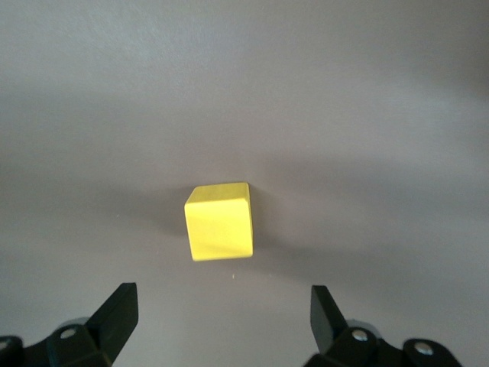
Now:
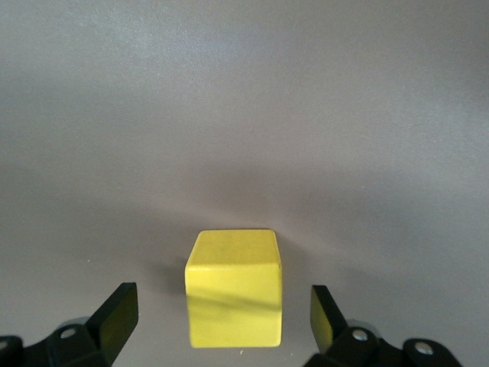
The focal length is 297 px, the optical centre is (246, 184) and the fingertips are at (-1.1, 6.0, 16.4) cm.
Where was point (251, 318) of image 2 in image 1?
[231, 234]
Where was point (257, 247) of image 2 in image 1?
[233, 191]
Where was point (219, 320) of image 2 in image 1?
[209, 237]
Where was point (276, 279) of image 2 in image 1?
[246, 207]
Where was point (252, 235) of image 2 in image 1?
[231, 186]
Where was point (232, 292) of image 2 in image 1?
[216, 216]
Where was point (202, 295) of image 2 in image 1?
[196, 221]
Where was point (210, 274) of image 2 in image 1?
[201, 206]
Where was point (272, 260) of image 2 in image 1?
[242, 196]
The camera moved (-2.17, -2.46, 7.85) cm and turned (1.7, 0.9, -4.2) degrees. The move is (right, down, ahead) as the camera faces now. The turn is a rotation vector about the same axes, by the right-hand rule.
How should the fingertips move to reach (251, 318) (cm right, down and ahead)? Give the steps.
Same point in image 1: (231, 234)
Lens distortion: small
With the camera's turn undone = (231, 234) rotated by (-1.7, -0.9, 4.2) degrees = (222, 242)
Shift in y = 242 − 318 = -76 px
Pixels from centre = 242 − 184 = 58 px
Depth = (focal length × move down − pixels from centre × move ahead) / shift = (297 × (-2.46) − 58 × 7.85) / (-76) = (-730.62 − 455.3) / (-76) = -1185.92 / (-76) = 15.6 cm
Right of the camera = (x − centre x) × depth / focal length = (251 − 246) × 15.6 / 297 = 0.3 cm
Down from the camera = (y − centre y) × depth / focal length = (318 − 184) × 15.6 / 297 = 7.0 cm
From the fingertips = (right, down, depth) − fingertips = (0.3, 7.0, 15.6) − (-1.1, 6.0, 16.4) = (1.4, 1.0, -0.8) cm
Between the fingers? maybe
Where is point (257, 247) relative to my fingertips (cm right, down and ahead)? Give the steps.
Same point in image 1: (233, 191)
Lens distortion: small
With the camera's turn undone = (233, 191) rotated by (-1.7, -0.9, 4.2) degrees = (228, 199)
Shift in y = 199 − 247 = -48 px
Pixels from centre = 199 − 184 = 15 px
Depth = (focal length × move down − pixels from centre × move ahead) / shift = (297 × (-2.46) − 15 × 7.85) / (-48) = (-730.62 − 117.75) / (-48) = -848.37 / (-48) = 17.7 cm
Right of the camera = (x − centre x) × depth / focal length = (257 − 246) × 17.7 / 297 = 0.7 cm
Down from the camera = (y − centre y) × depth / focal length = (247 − 184) × 17.7 / 297 = 3.8 cm
From the fingertips = (right, down, depth) − fingertips = (0.7, 3.8, 17.7) − (-1.1, 6.0, 16.4) = (1.8, -2.2, 1.3) cm
Between the fingers? no
